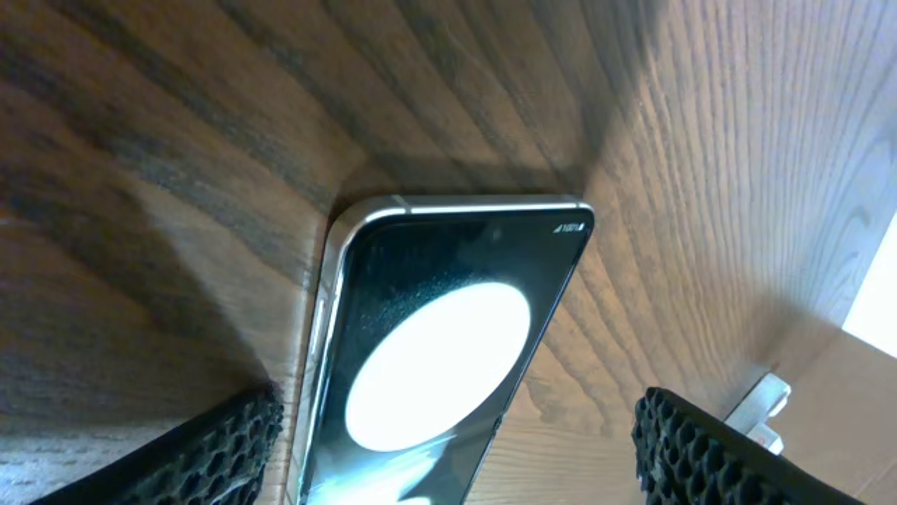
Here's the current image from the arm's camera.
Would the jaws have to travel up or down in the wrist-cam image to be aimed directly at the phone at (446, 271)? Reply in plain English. Pointing the TCP at the phone means moving it in the image up.
